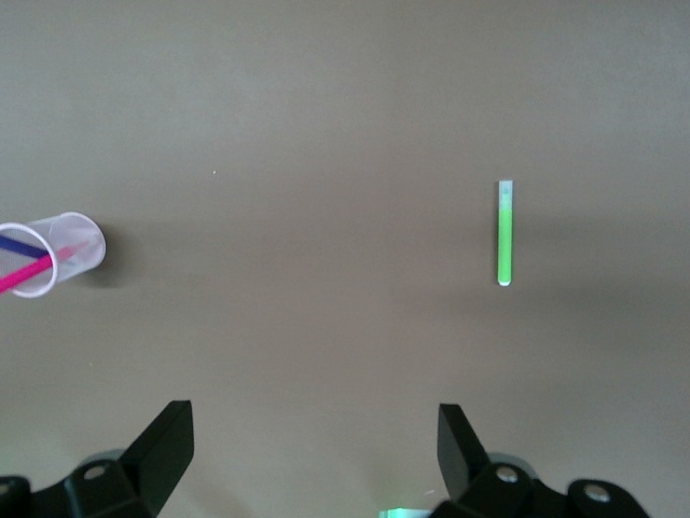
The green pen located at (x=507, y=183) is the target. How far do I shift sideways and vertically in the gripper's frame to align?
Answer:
It's 204 mm right and 112 mm up.
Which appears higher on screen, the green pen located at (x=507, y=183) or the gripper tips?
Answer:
In the frame, the green pen located at (x=507, y=183) appears higher than the gripper tips.
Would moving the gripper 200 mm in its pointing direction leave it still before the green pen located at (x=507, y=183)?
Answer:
yep
